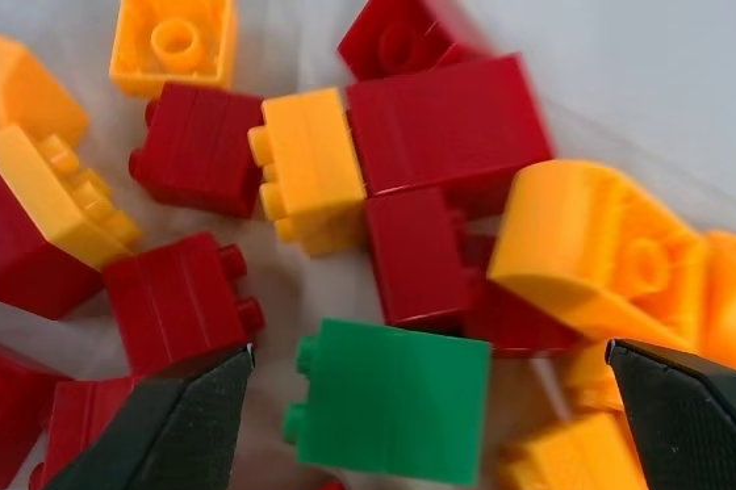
<question>From where this photo was taken, how far away is the green block seen at (396, 394) (inches)? No need to be exact.</question>
<answer>4 in</answer>
<question>Quick check: the green block seen at (396, 394) wider than 0.6 in?</question>
<answer>yes</answer>
